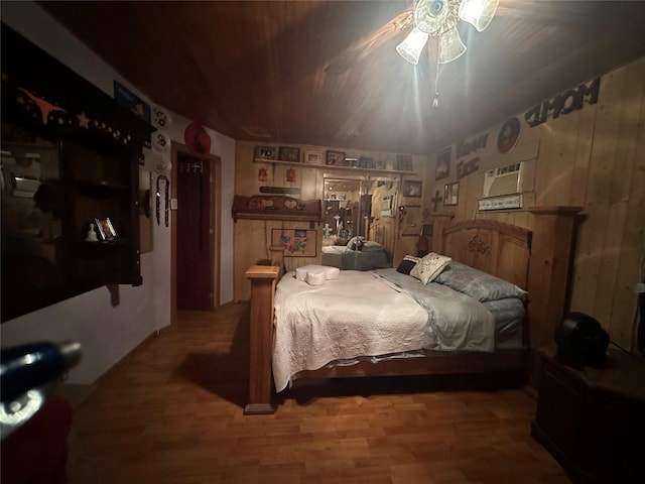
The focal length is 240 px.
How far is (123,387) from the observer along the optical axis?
5.76ft

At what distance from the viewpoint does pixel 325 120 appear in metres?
2.62

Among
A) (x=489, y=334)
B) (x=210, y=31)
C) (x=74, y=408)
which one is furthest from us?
(x=489, y=334)

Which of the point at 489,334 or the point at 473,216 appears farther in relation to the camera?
the point at 473,216

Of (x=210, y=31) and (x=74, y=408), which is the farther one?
(x=210, y=31)

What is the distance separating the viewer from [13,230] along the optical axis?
100cm

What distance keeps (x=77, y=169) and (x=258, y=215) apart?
218 cm

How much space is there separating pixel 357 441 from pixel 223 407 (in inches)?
34.6

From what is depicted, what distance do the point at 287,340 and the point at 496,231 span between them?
2.16m

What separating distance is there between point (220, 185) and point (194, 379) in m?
2.28

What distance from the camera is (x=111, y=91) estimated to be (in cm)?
178

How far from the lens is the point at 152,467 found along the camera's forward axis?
1221 millimetres

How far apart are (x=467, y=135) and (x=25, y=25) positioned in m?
3.60

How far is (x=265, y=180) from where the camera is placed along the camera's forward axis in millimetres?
3539

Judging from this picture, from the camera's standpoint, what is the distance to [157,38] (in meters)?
1.45

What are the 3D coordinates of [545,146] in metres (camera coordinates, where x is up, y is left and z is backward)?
(0.78, -1.83, -2.00)

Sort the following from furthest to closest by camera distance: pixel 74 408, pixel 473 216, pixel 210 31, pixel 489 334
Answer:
1. pixel 473 216
2. pixel 489 334
3. pixel 210 31
4. pixel 74 408

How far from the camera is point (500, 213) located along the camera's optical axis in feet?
7.89

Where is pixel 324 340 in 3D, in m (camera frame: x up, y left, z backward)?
(-0.65, -0.01, -1.63)

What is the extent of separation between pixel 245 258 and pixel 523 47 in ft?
11.4

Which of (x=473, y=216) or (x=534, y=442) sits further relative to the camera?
(x=473, y=216)

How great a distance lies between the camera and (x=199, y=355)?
2.21 m

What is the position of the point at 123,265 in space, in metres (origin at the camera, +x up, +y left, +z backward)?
(-0.17, 1.45, -1.78)
